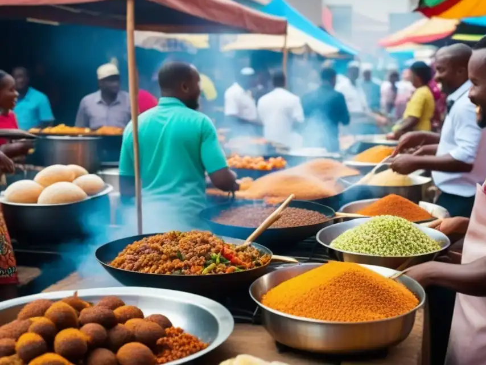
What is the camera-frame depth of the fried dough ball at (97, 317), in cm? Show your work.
Opposite edges: (78, 316), (117, 322)
Physical span across the line of sight ≈ 9.5 cm
Span in the image = √((117 − 78)² + (322 − 316)²) = 39 px
Focal length ≈ 550 px
Distance from the camera = focal length × physical span ÷ span in the image = 550 × 9.5 ÷ 39 = 134.0 cm
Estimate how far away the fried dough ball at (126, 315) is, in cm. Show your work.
Opposite edges: (114, 316), (140, 309)
Physical span across the line of sight ≈ 7.0 cm
Span in the image = √((140 − 114)² + (316 − 309)²) = 27 px
Distance from the camera = focal length × physical span ÷ span in the image = 550 × 7.0 ÷ 27 = 142.6 cm
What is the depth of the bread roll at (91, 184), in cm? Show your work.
Opposite edges: (81, 175), (100, 192)
Physical span across the line of sight ≈ 12.9 cm
Span in the image = √((100 − 81)² + (192 − 175)²) = 25 px
Distance from the camera = focal length × physical span ÷ span in the image = 550 × 12.9 ÷ 25 = 283.8 cm
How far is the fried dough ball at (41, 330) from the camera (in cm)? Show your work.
Opposite edges: (30, 319), (55, 335)
Physical span across the line of sight ≈ 6.8 cm
Span in the image = √((55 − 30)² + (335 − 319)²) = 30 px
Distance from the camera = focal length × physical span ÷ span in the image = 550 × 6.8 ÷ 30 = 124.7 cm
